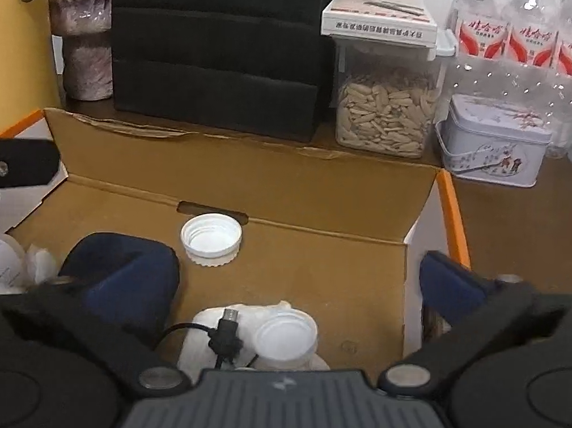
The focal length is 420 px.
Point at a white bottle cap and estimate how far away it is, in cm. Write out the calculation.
Location: (210, 238)
Endpoints: (181, 240), (241, 240)
Apparent size = 241 - 181 = 60 px
True size ≈ 4.1 cm
Depth = focal length × true size / apparent size = 420 × 4.1 / 60 = 28.7 cm
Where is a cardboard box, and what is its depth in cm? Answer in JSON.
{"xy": [339, 231], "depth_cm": 30.5}
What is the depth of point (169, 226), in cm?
30.9
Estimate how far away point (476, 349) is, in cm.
6.2
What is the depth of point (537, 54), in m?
0.401
